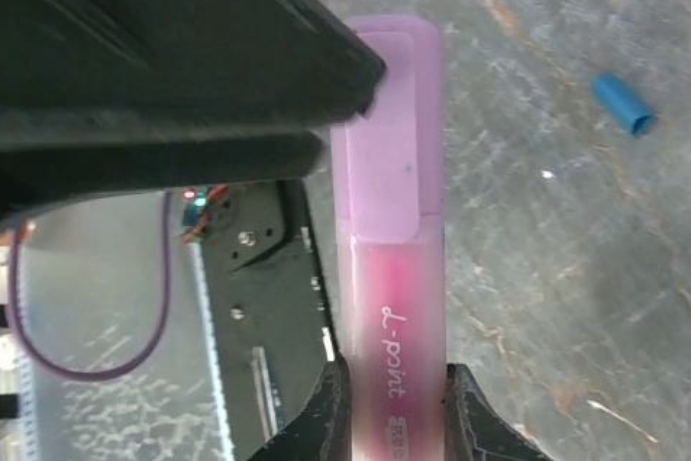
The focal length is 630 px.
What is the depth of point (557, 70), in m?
0.301
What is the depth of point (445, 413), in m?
0.124
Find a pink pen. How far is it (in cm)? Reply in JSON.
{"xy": [386, 144], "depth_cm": 12.4}
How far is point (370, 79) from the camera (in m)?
0.105
